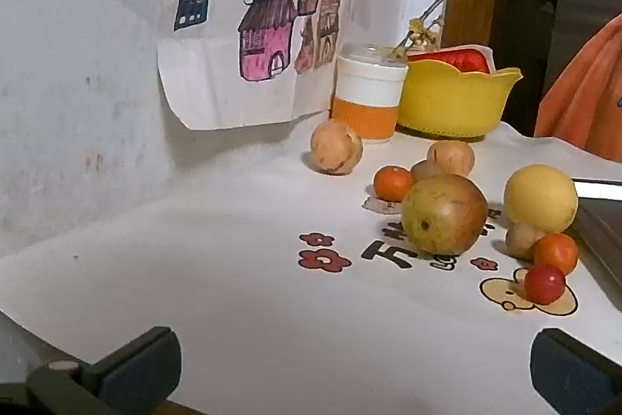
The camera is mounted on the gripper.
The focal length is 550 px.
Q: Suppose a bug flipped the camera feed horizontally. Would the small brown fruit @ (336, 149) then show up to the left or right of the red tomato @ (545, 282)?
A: right
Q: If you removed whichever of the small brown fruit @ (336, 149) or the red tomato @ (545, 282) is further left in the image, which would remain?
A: the red tomato
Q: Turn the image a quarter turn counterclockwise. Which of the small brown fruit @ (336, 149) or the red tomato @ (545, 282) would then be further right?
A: the red tomato
